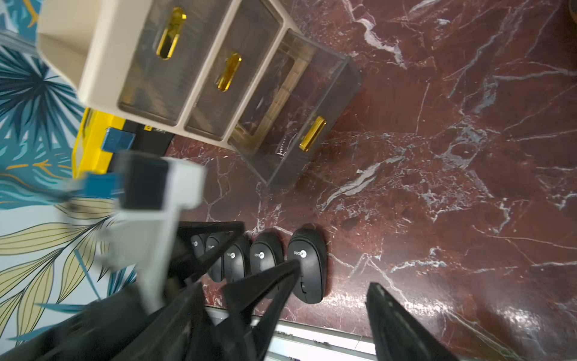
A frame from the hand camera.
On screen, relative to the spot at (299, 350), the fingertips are higher.
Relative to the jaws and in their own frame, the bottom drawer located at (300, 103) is 3 centimetres to the right, 4 centimetres up and 32 centimetres forward.
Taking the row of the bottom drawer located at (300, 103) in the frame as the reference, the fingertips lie below it.
